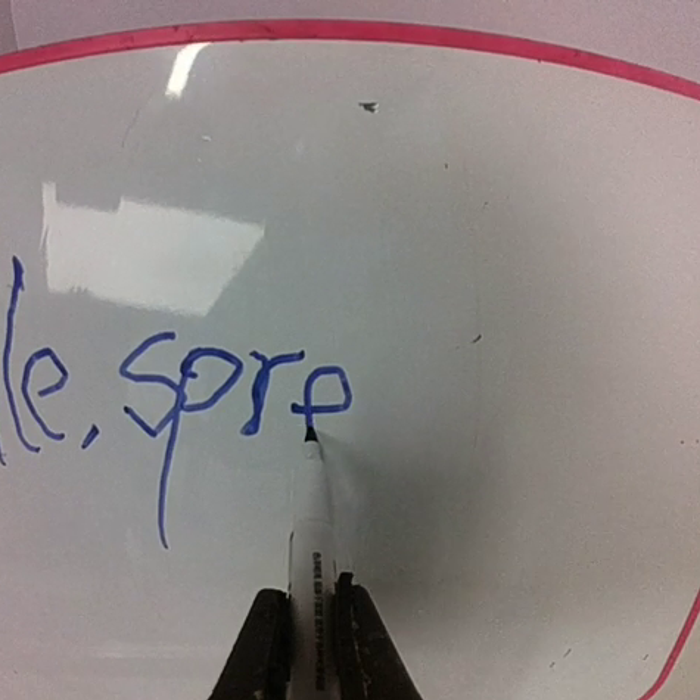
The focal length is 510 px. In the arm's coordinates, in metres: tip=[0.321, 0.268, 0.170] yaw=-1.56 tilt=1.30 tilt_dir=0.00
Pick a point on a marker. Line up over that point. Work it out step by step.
Marker: pixel (311, 566)
Going straight down, the gripper lands at: (319, 609)
Offset right in the image ≈ -0.001 m
Offset up in the image ≈ 0.009 m
Image right, in the arm's axes = (cos(yaw), sin(yaw)) = (cos(-1.56), sin(-1.56)) = (0.011, -1.000)
Image up, in the arm's axes = (-sin(yaw), cos(yaw)) = (1.000, 0.011)
Move = offset right × image right + offset up × image up = -0.001 × (0.011, -1.000) + 0.009 × (1.000, 0.011) = (0.009, 0.001) m
Goal = tip + move = (0.321, 0.268) + (0.009, 0.001) = (0.330, 0.269) m
Distance to move = √(0.009² + 0.001²) = 0.009 m
Lined up before moving (within 0.02 m)? 0.009 < 0.02, so yes
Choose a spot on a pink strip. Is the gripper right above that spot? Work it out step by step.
Pink strip: pixel (271, 28)
Going straight down, the gripper lands at: (319, 609)
Offset right in the image ≈ -0.011 m
Offset up in the image ≈ 0.107 m
Image right, in the arm's axes = (cos(yaw), sin(yaw)) = (cos(-1.56), sin(-1.56)) = (0.011, -1.000)
Image up, in the arm's axes = (-sin(yaw), cos(yaw)) = (1.000, 0.011)
Move = offset right × image right + offset up × image up = -0.011 × (0.011, -1.000) + 0.107 × (1.000, 0.011) = (0.107, 0.012) m
Goal = tip + move = (0.321, 0.268) + (0.107, 0.012) = (0.428, 0.280) m
Distance to move = √(0.107² + 0.012²) = 0.108 m
Lined up (within 0.02 m)? 0.108 ≥ 0.02, so no
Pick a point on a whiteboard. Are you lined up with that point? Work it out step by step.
Whiteboard: pixel (512, 254)
Going straight down, the gripper lands at: (319, 609)
Offset right in the image ≈ 0.054 m
Offset up in the image ≈ 0.077 m
Image right, in the arm's axes = (cos(yaw), sin(yaw)) = (cos(-1.56), sin(-1.56)) = (0.011, -1.000)
Image up, in the arm's axes = (-sin(yaw), cos(yaw)) = (1.000, 0.011)
Move = offset right × image right + offset up × image up = 0.054 × (0.011, -1.000) + 0.077 × (1.000, 0.011) = (0.078, -0.053) m
Goal = tip + move = (0.321, 0.268) + (0.078, -0.053) = (0.399, 0.215) m
Distance to move = √(0.078² + (-0.053)²) = 0.094 m
Lined up (within 0.02 m)? 0.094 ≥ 0.02, so no
